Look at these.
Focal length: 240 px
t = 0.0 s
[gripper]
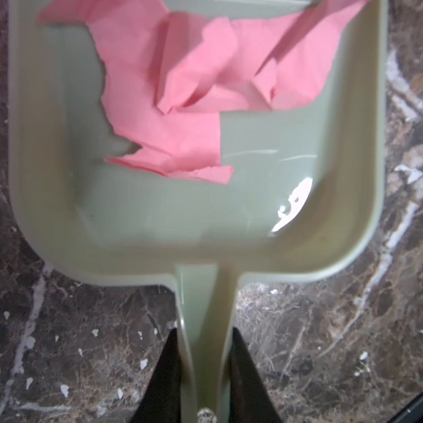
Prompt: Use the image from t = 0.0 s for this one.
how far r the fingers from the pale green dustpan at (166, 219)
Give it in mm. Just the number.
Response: 48

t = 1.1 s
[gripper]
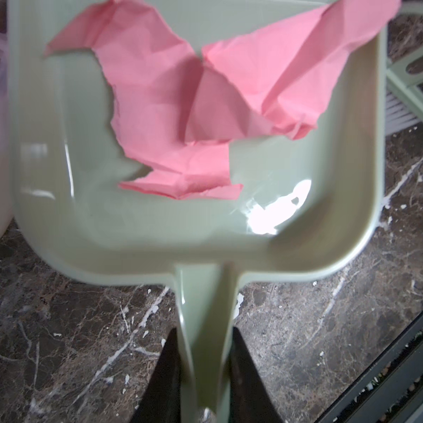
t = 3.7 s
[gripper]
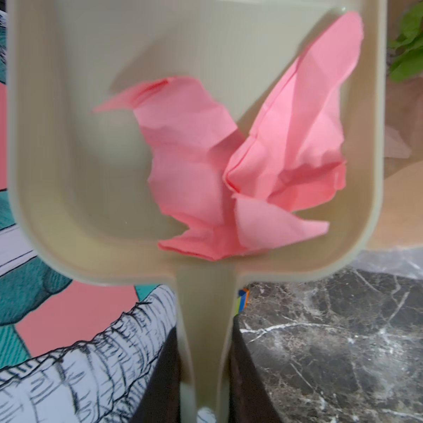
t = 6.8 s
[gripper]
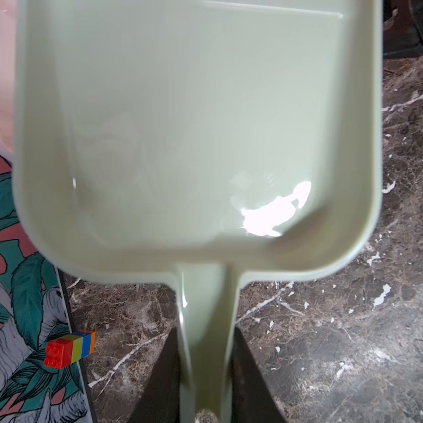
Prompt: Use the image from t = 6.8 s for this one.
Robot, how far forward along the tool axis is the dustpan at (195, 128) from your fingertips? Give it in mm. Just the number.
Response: 30

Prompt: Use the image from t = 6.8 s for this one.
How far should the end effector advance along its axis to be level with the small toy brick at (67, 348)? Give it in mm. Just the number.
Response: 177

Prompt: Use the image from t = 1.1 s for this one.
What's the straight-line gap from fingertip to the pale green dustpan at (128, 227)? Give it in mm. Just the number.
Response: 52

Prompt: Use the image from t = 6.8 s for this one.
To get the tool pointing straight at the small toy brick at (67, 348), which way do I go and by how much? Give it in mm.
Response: left: 209, down: 263

